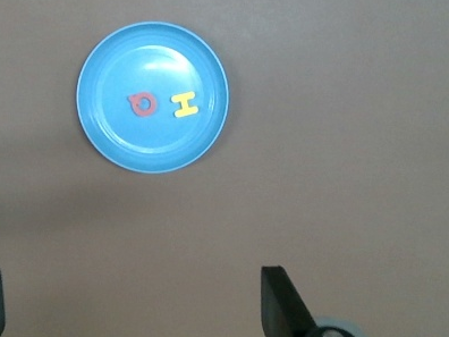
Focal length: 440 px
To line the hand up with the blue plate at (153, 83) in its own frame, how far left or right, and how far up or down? right: 0.3 centimeters, up: 5.1 centimeters
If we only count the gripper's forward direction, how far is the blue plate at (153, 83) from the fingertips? ~43.2 centimeters
